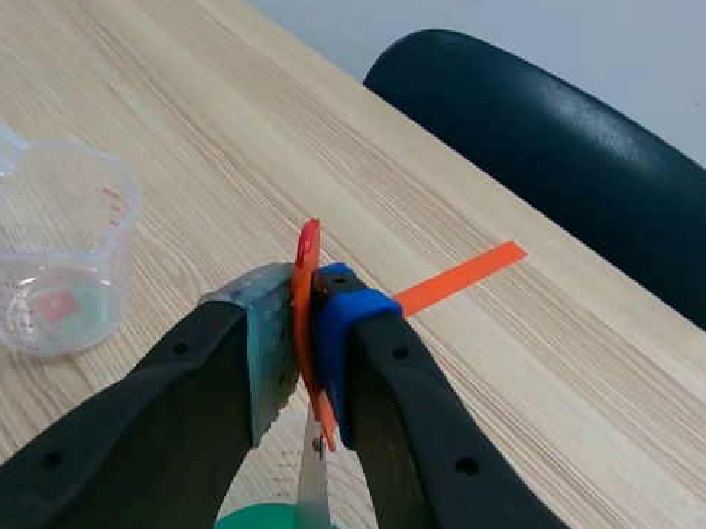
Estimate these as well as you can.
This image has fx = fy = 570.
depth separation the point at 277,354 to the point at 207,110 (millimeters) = 422
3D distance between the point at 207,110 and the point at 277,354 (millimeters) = 469
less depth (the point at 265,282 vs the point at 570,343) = point at 265,282
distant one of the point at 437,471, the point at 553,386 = point at 553,386
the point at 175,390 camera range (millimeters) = 78
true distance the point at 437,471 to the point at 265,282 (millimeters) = 61
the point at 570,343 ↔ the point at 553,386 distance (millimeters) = 48
